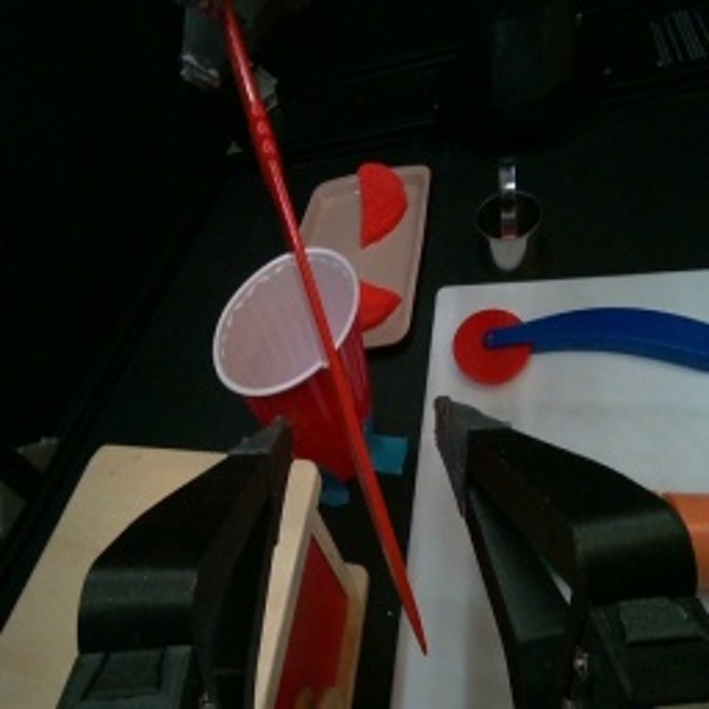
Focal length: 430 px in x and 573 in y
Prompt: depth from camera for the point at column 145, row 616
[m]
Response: 0.070 m.

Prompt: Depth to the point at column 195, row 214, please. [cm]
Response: 61.4 cm.

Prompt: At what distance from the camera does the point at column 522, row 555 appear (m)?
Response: 0.111 m.

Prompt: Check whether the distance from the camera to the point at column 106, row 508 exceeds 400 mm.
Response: No.

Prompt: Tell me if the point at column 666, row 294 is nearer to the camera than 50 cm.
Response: Yes.

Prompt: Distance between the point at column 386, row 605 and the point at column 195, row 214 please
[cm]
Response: 49.3 cm.

